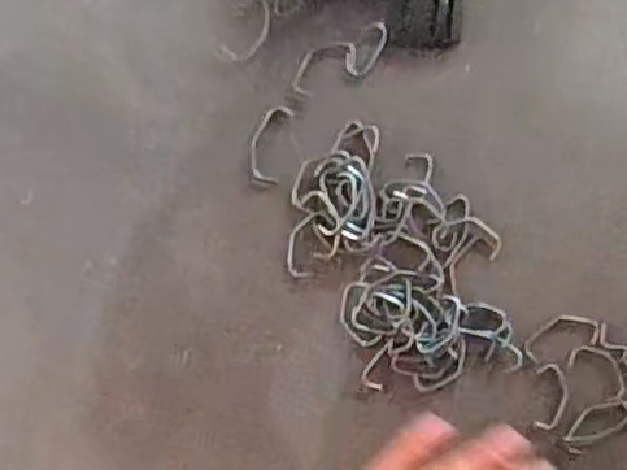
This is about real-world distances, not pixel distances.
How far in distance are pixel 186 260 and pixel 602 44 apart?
0.234 meters

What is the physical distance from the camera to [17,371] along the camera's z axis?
17.11 inches

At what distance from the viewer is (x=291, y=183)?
16.35 inches

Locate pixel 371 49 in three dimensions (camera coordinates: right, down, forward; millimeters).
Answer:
(30, -91, 407)

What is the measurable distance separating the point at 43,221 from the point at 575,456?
294mm

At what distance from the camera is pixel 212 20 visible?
0.420m

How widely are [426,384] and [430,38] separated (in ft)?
0.565

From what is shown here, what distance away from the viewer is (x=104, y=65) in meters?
0.427

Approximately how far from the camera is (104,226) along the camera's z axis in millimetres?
431

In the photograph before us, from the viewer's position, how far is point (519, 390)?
398 millimetres

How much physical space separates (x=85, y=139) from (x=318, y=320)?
0.148 meters

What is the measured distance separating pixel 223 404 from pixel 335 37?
193 mm

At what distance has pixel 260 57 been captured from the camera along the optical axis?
1.364ft

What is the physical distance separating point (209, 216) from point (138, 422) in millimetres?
112

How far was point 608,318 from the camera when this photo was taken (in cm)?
39.2

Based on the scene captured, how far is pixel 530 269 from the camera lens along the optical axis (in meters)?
0.398

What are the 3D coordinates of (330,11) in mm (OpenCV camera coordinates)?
(9, -110, 408)

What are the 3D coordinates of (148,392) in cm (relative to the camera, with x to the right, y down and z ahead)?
(-8.3, 8.1, 43.0)
